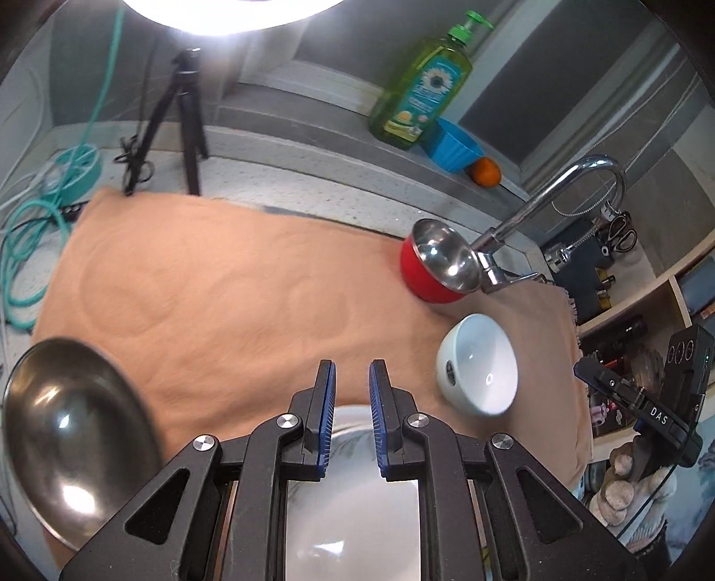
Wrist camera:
Operator: Which is closest to the camera between pixel [561, 233] and the plates at pixel [353, 514]?
Robot: Of pixel [561, 233] and the plates at pixel [353, 514], the one in front from the camera's view is the plates at pixel [353, 514].
Operator: Distance from camera: which is greater, pixel [399, 188] or pixel [232, 252]?
Robot: Between pixel [399, 188] and pixel [232, 252], the greater distance from the camera belongs to pixel [399, 188].
Operator: What is the direct line distance between pixel [232, 252] and pixel [271, 459]? No need to be exact.
Robot: From pixel [232, 252] to pixel [271, 459] it is 232 mm.
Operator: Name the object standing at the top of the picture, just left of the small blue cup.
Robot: A green pump bottle
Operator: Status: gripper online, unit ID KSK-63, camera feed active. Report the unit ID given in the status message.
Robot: KSK-63
Operator: What's the spatial distance between the plates at pixel [353, 514] and pixel [399, 188]? No need to be exact.
Robot: The actual distance between the plates at pixel [353, 514] and pixel [399, 188] is close to 474 mm.
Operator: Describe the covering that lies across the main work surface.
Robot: A tan-orange cloth
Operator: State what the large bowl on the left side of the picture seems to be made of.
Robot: It seems to be made of shiny metal, like stainless steel.
